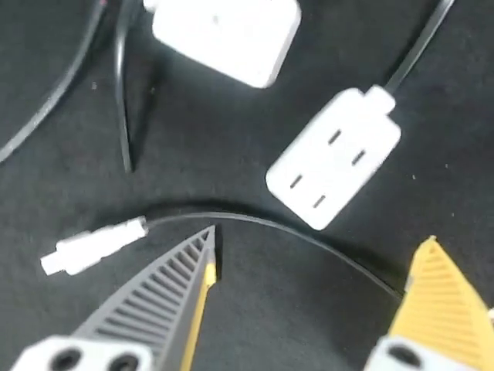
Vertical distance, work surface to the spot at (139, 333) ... 91 mm
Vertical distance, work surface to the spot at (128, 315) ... 87 mm
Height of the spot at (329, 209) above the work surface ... 17 mm
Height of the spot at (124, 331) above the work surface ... 92 mm
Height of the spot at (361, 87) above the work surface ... 0 mm
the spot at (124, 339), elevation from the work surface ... 94 mm
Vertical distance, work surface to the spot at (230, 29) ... 20 mm
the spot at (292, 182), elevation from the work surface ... 15 mm
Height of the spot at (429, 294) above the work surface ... 72 mm
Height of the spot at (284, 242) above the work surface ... 0 mm
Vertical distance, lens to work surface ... 155 mm
